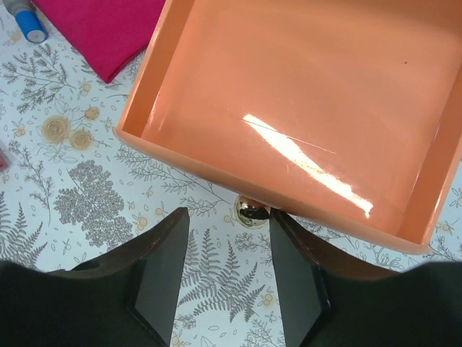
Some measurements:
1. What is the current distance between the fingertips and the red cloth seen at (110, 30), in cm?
35.3
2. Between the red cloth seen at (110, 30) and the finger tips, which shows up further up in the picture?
the red cloth seen at (110, 30)
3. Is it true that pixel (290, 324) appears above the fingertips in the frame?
no
